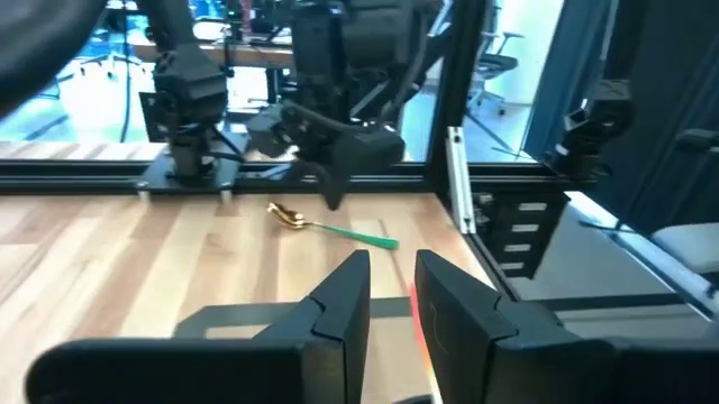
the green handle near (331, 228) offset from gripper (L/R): left: 2.0 in
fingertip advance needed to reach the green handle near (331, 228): 13.3 in
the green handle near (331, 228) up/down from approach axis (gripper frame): down: 5.2 in
